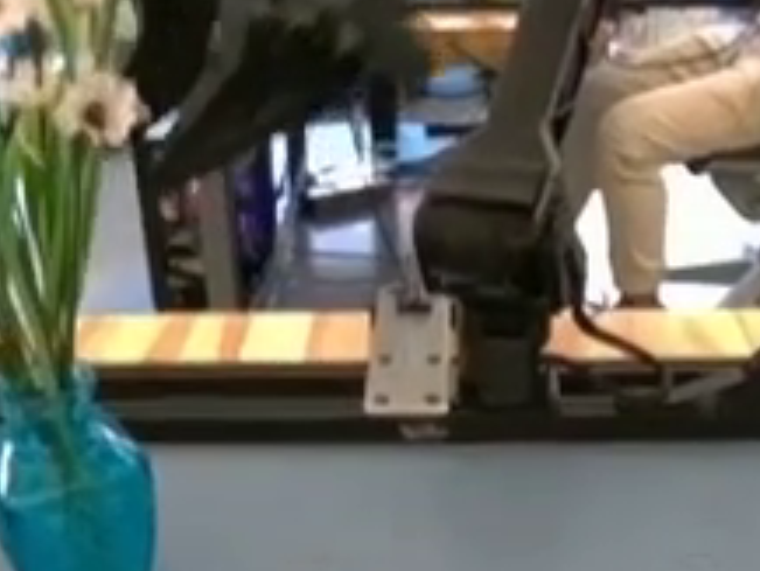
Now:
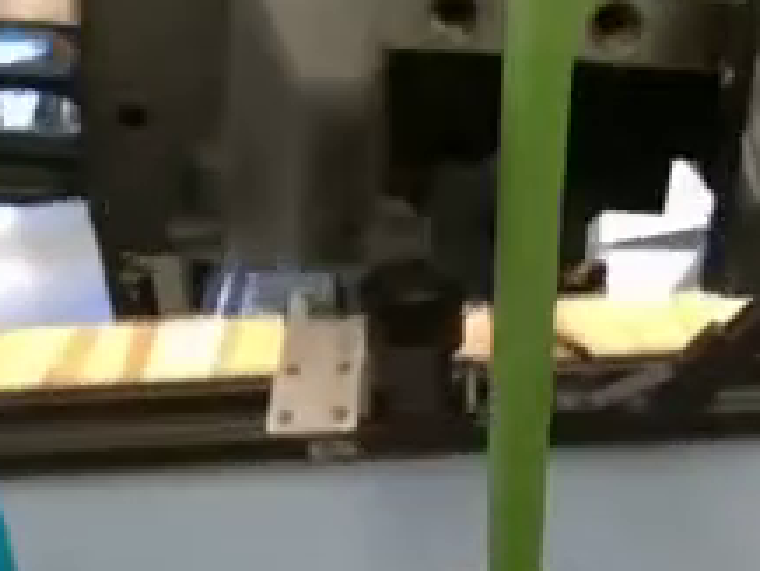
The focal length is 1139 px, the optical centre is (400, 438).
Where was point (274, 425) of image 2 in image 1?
[371, 406]
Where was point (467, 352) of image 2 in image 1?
[552, 348]
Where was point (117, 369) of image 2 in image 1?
[214, 351]
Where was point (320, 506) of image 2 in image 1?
[413, 482]
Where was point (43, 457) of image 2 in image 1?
[154, 426]
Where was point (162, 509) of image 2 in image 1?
[267, 478]
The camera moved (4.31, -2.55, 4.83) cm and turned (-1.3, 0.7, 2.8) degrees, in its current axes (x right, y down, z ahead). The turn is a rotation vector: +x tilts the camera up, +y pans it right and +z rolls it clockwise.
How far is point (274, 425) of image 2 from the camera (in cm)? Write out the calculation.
In image 1: (371, 406)
Lens distortion: small
Corrected for the turn = (371, 406) rotated by (1.3, -0.7, -2.8) degrees = (355, 382)
Disparity in x = 355 - 274 = 81 px
Pixels from centre = 355 - 400 = -45 px
Depth = (focal length * move right - pixels from centre * move ahead) / disparity = (1139 * 4.31 - (-45) * 4.83) / 81 = (4909.09 - (-217.35)) / 81 = 5126.44 / 81 = 63.3 cm
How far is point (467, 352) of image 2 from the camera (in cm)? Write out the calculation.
In image 1: (552, 348)
Lens distortion: small
Corrected for the turn = (552, 348) rotated by (1.3, -0.7, -2.8) degrees = (533, 315)
Disparity in x = 533 - 467 = 66 px
Pixels from centre = 533 - 400 = 133 px
Depth = (focal length * move right - pixels from centre * move ahead) / disparity = (1139 * 4.31 - 133 * 4.83) / 66 = (4909.09 - 642.39) / 66 = 4266.7 / 66 = 64.6 cm
